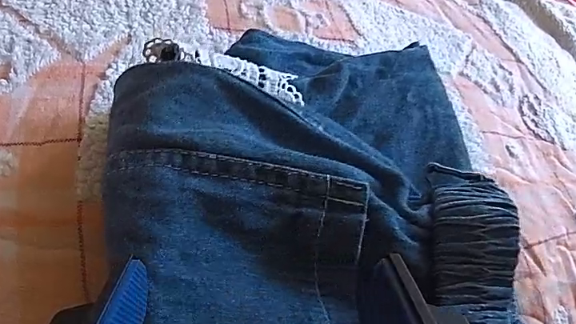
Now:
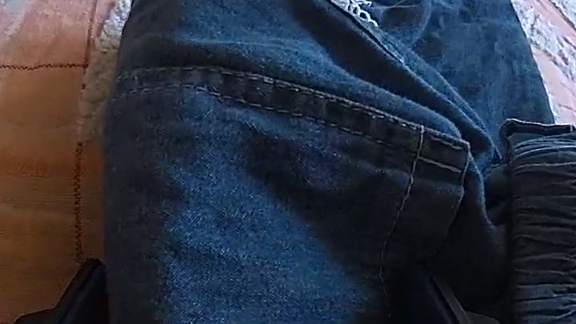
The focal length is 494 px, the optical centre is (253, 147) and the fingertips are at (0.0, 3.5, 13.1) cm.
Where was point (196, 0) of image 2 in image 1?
[161, 99]
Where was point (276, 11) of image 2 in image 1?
[221, 102]
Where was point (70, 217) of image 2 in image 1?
[76, 252]
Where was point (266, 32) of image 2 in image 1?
[212, 119]
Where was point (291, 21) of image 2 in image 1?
[232, 108]
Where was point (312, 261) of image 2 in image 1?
[251, 281]
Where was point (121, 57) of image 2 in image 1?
[109, 139]
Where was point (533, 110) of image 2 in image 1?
[446, 146]
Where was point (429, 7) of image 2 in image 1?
[346, 73]
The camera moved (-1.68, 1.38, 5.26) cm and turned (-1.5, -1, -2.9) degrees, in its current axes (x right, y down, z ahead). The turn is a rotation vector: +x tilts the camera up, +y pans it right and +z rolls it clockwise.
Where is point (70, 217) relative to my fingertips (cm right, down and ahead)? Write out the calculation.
Match in image 1: (76, 252)
Lens distortion: too large to triangulate
Depth by eye ≈ 11.6 cm
Right of the camera ≈ -4.6 cm
Down from the camera ≈ 1.7 cm
Offset = (right, down, depth) - fingertips = (-4.6, 1.7, 11.6) - (0.0, 3.5, 13.1) = (-4.6, -1.8, -1.5) cm
Is that point where the fingertips would close? no
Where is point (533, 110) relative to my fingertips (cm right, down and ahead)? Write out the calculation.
Match in image 1: (446, 146)
Lens distortion: too large to triangulate
Depth by eye ≈ 17.5 cm
Right of the camera ≈ 11.2 cm
Down from the camera ≈ -1.5 cm
Offset = (right, down, depth) - fingertips = (11.2, -1.5, 17.5) - (0.0, 3.5, 13.1) = (11.2, -5.0, 4.4) cm
Is that point where the fingertips would close? no
